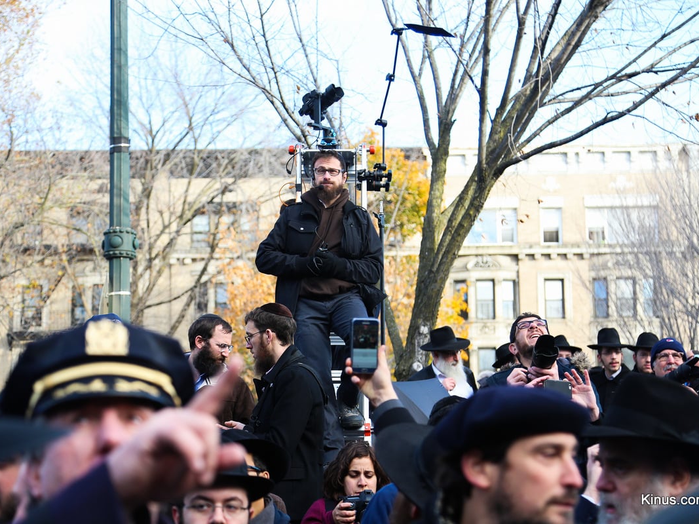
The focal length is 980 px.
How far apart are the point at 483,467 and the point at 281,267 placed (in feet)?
17.0

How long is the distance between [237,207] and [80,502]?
33.4 meters

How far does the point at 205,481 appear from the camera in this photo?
5.29ft

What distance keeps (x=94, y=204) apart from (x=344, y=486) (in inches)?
1026

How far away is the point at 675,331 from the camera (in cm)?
3454

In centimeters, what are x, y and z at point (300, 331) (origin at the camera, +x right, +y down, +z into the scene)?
(-39, 54, 766)

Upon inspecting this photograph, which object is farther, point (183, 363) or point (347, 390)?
point (347, 390)

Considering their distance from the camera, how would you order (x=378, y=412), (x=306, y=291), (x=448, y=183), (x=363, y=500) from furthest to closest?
(x=448, y=183), (x=306, y=291), (x=363, y=500), (x=378, y=412)

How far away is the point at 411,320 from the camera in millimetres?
13485

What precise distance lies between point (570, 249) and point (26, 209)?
29711 mm

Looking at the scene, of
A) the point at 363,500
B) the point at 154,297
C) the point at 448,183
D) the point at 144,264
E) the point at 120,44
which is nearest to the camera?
the point at 363,500

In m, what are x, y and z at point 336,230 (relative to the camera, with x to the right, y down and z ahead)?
(-0.10, -0.25, 7.71)

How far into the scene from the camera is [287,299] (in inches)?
298

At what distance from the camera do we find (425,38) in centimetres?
1364

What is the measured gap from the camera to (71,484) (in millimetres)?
1666

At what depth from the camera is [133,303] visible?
3176 centimetres

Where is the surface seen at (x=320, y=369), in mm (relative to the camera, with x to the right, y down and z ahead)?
(-231, 842, 7642)

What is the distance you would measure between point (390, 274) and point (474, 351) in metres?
14.8

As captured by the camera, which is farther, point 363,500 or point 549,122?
point 549,122

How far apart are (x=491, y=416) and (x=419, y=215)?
26399mm

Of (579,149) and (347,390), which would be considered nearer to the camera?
(347,390)

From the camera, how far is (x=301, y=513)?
6285mm

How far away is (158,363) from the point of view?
206 cm
